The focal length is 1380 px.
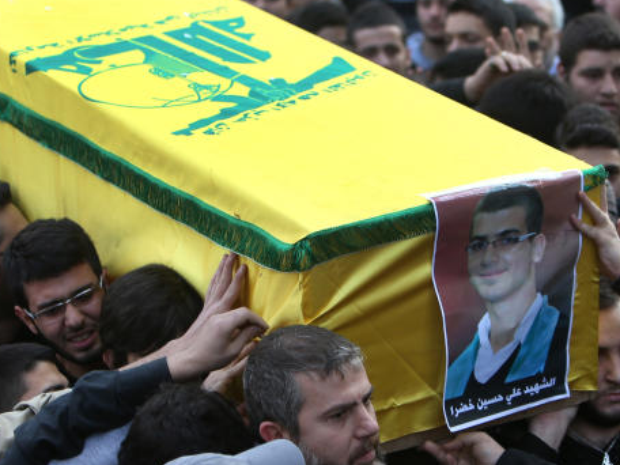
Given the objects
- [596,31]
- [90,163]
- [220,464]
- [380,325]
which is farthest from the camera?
[596,31]

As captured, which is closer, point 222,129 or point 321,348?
point 321,348

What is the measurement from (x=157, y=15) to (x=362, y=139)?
3.73ft

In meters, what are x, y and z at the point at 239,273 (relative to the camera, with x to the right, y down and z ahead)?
(-0.17, 0.10, 3.27)

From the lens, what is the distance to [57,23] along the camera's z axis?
169 inches

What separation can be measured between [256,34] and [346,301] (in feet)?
4.69

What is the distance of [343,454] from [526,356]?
26.9 inches

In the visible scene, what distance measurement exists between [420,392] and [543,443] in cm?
42

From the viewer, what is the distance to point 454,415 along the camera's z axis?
131 inches

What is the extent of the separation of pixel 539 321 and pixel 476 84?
89.9 inches

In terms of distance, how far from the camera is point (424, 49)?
755 cm

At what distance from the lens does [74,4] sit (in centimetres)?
445

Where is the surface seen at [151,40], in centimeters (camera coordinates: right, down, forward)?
(-48, -59, 422)

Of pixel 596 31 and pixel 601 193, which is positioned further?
pixel 596 31

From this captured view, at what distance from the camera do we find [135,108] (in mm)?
3723

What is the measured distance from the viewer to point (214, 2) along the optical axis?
15.0 feet

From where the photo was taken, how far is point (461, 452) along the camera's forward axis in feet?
11.3

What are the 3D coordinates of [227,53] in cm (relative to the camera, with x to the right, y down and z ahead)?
(-25, -54, 414)

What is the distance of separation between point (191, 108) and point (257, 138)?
272 mm

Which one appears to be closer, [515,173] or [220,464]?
[220,464]

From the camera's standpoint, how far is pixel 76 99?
379cm

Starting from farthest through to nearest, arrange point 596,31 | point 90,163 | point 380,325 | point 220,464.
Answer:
point 596,31 → point 90,163 → point 380,325 → point 220,464

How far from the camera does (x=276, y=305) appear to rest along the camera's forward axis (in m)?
3.17
